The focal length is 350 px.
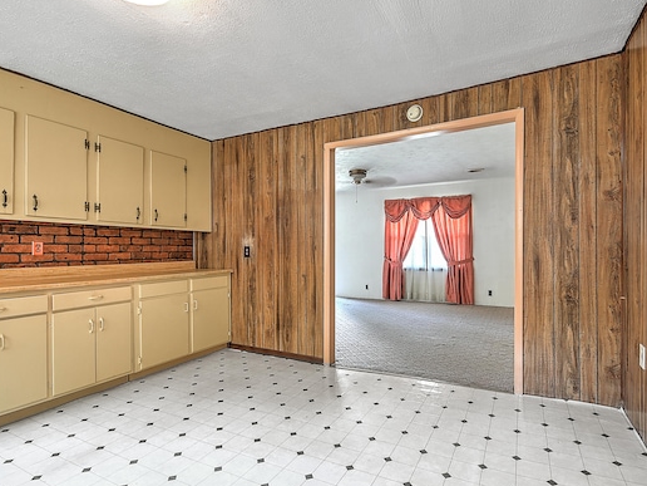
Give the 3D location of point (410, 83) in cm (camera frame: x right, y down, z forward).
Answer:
(72, -129, 282)

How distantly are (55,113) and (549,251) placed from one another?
4072 millimetres

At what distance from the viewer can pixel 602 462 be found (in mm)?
1750

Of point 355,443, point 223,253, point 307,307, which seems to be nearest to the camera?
point 355,443

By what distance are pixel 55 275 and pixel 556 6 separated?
4.22 meters

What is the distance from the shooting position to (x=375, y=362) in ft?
11.8

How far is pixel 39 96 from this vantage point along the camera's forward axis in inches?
115

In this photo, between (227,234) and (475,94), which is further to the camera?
(227,234)

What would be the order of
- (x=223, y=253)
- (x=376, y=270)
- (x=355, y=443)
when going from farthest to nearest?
1. (x=376, y=270)
2. (x=223, y=253)
3. (x=355, y=443)

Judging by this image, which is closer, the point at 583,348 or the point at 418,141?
the point at 583,348

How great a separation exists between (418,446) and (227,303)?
2.82 metres

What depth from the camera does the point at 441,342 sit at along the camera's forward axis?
4.26 m

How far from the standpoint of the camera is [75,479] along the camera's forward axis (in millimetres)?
1845

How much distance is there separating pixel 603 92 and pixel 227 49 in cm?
264

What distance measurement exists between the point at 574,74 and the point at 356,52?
5.33 ft

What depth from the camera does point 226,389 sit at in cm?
298

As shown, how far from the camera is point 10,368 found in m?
2.45

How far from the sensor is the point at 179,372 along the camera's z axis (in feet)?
11.4

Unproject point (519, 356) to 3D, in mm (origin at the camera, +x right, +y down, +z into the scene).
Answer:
(1563, 896, 2644)

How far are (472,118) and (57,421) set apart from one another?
3.82 m

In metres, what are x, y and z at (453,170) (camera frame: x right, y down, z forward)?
(2.30, -1.28, 6.01)

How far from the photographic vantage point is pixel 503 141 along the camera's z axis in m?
4.39

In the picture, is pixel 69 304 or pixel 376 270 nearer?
pixel 69 304
